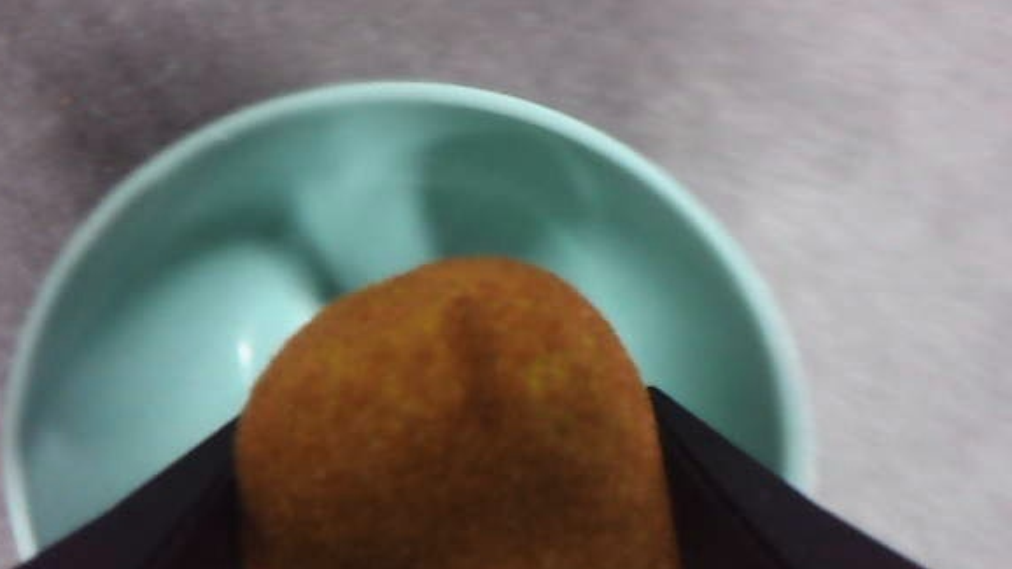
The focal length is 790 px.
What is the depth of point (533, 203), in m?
0.155
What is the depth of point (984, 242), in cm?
17.4
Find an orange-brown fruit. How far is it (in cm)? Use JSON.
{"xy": [454, 480], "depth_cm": 8.6}
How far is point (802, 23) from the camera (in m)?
0.167
